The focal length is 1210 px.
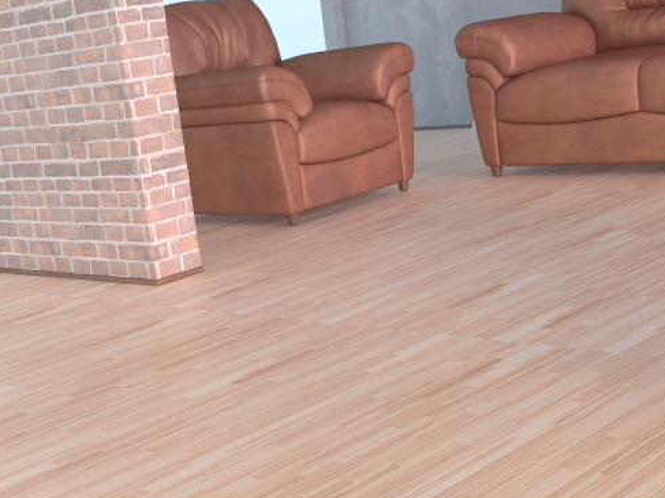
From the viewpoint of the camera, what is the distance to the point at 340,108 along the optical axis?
4878 millimetres

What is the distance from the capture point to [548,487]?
1.95 metres

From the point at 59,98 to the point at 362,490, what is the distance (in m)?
2.41

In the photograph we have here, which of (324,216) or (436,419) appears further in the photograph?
(324,216)

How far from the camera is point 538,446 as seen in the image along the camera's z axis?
83.7 inches

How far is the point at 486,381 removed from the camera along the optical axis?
2.52 m

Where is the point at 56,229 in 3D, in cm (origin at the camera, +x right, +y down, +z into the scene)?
(-97, -7, 420)

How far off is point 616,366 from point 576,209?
1.85 metres

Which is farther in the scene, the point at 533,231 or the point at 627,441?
the point at 533,231

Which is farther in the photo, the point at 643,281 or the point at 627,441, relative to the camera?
the point at 643,281

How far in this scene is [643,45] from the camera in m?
5.37

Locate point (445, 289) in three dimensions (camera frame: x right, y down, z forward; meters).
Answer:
(0.31, 0.11, 3.36)

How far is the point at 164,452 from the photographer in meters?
2.30

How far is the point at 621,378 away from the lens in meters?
2.44

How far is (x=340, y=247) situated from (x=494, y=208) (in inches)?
27.7

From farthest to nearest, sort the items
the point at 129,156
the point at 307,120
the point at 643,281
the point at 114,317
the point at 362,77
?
1. the point at 362,77
2. the point at 307,120
3. the point at 129,156
4. the point at 114,317
5. the point at 643,281

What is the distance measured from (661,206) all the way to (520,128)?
1.09 metres

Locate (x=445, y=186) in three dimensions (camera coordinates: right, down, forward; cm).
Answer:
(47, -26, 523)

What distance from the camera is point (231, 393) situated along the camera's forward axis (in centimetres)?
263

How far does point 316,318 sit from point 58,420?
0.86m

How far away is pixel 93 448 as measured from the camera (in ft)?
7.77

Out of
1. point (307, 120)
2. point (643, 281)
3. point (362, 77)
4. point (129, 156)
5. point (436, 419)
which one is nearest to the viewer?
point (436, 419)

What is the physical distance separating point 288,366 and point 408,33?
5073 millimetres
